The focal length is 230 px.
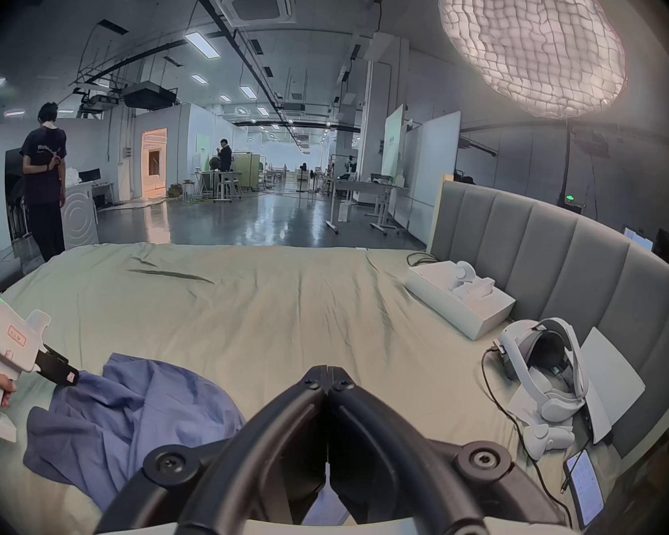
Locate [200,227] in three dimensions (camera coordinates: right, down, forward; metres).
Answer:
(-2.022, -0.625, 3.016)

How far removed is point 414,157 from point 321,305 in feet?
11.668

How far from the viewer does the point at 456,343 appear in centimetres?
45.2

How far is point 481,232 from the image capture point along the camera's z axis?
68.3 cm

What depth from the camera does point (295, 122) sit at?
5.970m

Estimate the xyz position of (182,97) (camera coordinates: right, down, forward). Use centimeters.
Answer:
(-462.5, -535.5, 467.5)

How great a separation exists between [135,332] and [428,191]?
323.4 cm

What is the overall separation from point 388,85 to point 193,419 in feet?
22.321

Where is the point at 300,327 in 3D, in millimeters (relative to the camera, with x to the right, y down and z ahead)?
(-71, 125, 460)

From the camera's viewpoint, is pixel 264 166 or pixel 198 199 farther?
pixel 264 166

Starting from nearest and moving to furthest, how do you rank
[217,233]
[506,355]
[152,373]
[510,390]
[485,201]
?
[152,373], [510,390], [506,355], [485,201], [217,233]

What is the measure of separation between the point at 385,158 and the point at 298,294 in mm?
4079

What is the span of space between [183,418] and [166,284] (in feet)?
1.453

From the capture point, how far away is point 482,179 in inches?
205.16

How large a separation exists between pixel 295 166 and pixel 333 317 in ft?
21.931

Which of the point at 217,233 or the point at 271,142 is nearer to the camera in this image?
the point at 217,233

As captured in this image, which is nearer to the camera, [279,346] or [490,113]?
[279,346]

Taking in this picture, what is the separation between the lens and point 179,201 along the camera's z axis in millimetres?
4803

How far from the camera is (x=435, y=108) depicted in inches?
198.65

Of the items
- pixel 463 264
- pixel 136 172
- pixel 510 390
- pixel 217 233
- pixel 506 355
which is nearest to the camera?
pixel 510 390

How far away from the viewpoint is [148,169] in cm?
517.5

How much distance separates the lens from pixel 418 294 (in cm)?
62.4

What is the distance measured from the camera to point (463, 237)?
0.779 metres
